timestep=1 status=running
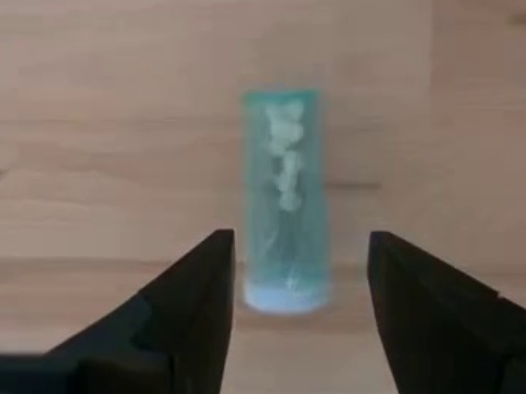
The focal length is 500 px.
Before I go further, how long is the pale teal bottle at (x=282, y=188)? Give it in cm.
approx. 7 cm
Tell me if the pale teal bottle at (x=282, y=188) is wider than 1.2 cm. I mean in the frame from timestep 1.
yes
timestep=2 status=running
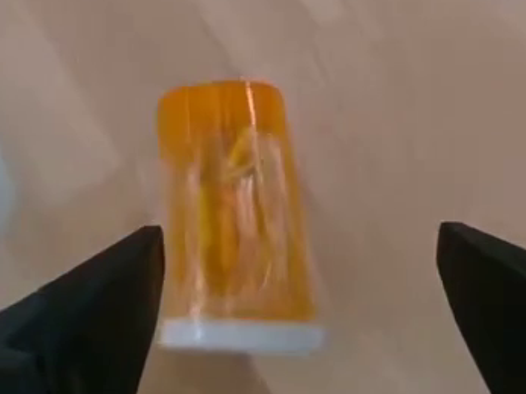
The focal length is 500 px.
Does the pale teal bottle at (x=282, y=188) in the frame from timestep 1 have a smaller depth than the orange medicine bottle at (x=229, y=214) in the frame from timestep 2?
no
